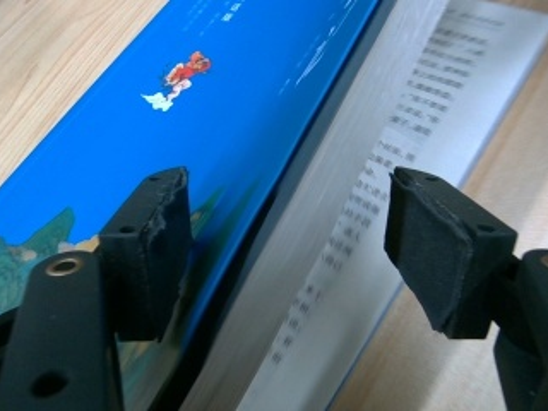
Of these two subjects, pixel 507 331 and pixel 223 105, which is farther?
pixel 223 105

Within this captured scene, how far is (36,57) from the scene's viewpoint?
9.73 inches

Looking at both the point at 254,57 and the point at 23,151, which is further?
the point at 23,151

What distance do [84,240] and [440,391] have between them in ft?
0.448

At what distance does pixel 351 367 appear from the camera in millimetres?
137

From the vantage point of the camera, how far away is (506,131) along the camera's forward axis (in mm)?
160

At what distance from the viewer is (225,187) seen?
120mm

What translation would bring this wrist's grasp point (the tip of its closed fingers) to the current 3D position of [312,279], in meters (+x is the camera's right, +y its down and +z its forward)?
(0.008, 0.028, 0.040)

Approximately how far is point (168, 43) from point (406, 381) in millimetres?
176

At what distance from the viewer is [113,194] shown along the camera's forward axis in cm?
14.2

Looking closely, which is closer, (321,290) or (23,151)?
(321,290)

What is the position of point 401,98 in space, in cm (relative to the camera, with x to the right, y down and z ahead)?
(6.0, -5.1, 17.7)

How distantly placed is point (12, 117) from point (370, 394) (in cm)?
25.3

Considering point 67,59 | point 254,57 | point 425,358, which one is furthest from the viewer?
point 67,59

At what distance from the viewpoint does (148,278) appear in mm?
75

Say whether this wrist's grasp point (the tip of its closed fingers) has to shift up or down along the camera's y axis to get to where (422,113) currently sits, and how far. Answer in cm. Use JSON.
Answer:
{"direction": "up", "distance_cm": 4.4}

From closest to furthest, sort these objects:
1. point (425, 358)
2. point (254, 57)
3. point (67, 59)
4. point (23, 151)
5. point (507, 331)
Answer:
point (507, 331), point (425, 358), point (254, 57), point (23, 151), point (67, 59)

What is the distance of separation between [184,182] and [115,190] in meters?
0.057

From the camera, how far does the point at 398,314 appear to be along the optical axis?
0.141 meters

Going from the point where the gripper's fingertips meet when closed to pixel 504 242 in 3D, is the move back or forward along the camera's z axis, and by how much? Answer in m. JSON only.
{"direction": "back", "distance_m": 0.042}

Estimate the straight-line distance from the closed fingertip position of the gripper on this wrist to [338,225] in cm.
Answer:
5.1

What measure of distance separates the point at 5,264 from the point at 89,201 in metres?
0.039

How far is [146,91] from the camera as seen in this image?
0.545ft

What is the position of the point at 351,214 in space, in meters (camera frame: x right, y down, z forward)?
(0.033, 0.004, 0.159)

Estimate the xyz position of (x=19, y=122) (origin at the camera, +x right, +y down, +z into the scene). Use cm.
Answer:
(-15.8, -5.2, 22.6)

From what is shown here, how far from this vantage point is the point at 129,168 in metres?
0.147

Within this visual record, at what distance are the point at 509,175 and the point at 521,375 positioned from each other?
11.0cm
